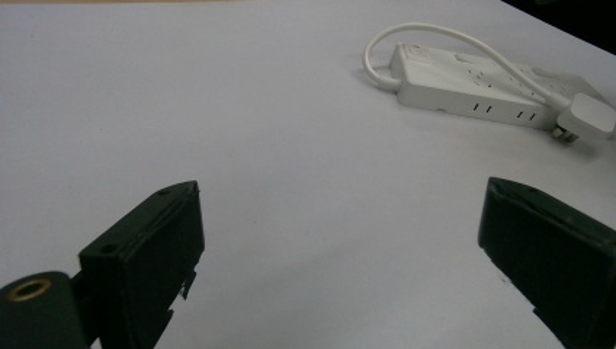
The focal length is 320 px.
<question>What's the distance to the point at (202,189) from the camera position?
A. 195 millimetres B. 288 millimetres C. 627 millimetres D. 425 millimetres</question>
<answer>A</answer>
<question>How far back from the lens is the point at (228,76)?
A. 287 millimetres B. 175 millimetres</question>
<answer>A</answer>
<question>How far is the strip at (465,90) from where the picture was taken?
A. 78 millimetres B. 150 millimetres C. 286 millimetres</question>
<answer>C</answer>
